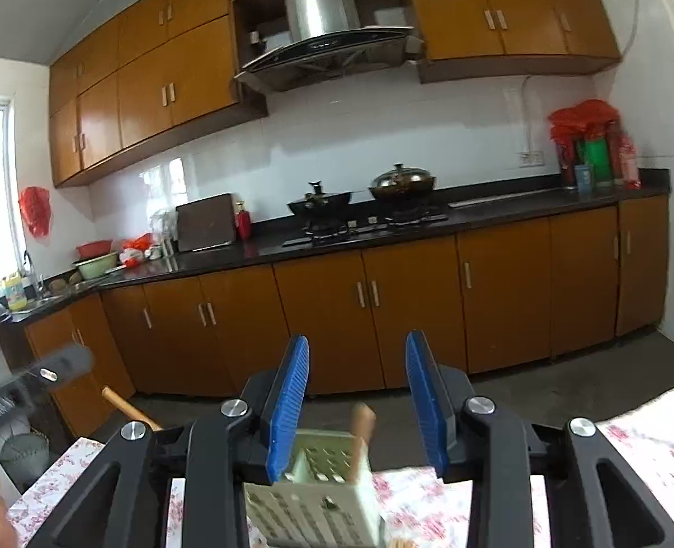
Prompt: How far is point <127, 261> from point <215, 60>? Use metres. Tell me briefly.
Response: Straight line: 1.37 meters.

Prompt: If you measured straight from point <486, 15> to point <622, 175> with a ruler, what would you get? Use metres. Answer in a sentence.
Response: It comes to 1.03 meters.

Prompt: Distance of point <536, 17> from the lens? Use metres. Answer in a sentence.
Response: Point <536, 17> sits about 1.11 meters away.

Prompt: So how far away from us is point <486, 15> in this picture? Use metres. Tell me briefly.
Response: Depth: 1.16 meters.

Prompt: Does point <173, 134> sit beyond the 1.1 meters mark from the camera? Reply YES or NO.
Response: YES

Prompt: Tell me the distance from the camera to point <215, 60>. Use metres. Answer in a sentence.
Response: Its depth is about 1.41 meters.

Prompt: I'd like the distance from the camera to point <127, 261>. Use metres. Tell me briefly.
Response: About 1.98 meters from the camera.

